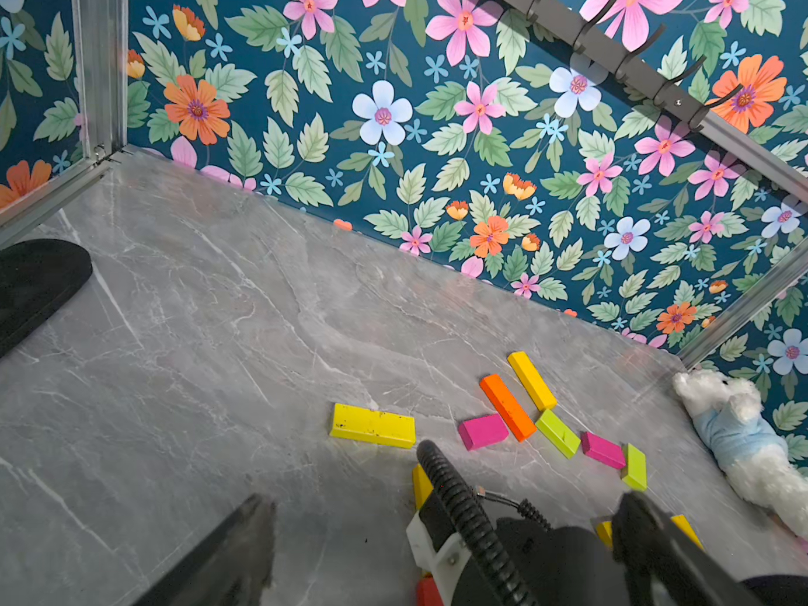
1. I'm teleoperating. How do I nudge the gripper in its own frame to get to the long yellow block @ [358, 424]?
Go 0.098 metres left, 0.207 metres down and 0.235 metres forward.
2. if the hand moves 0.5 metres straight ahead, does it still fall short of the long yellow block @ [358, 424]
no
